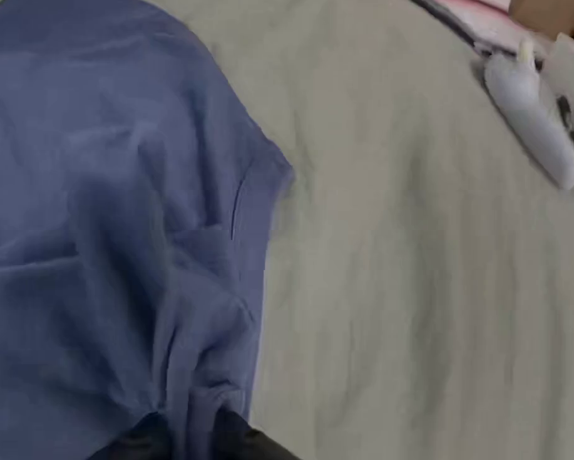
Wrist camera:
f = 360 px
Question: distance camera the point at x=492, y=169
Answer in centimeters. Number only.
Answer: 23.3

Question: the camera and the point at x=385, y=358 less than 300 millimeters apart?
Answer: Yep.

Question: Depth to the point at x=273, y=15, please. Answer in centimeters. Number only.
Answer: 28.6

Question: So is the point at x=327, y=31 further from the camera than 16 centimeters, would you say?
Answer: Yep.

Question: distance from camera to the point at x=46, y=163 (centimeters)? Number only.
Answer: 15.5

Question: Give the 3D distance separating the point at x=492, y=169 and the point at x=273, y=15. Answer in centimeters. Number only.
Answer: 21.5

